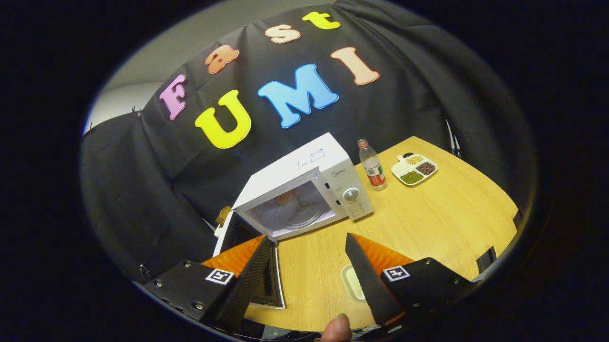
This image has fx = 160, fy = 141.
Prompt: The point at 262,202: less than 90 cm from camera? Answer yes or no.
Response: Yes.

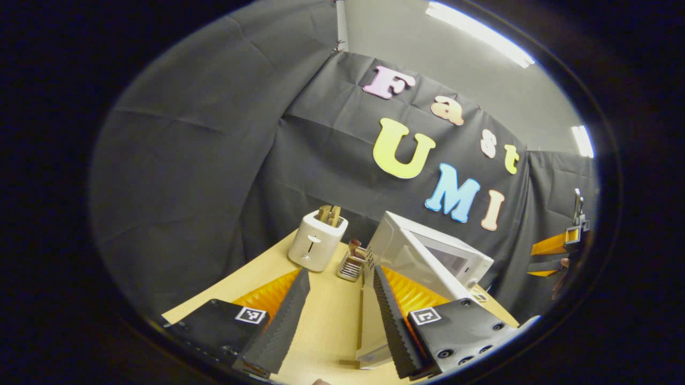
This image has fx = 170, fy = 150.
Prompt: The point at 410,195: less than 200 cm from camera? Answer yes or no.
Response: Yes.

